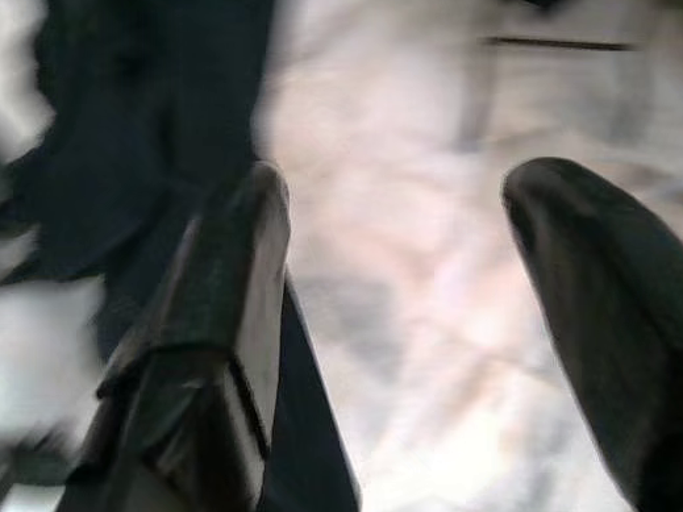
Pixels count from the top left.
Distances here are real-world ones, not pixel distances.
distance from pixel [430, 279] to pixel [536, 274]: 36.4 inches
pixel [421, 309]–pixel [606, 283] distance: 36.7 inches
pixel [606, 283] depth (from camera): 2.7 inches
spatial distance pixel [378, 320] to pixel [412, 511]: 12.6 inches
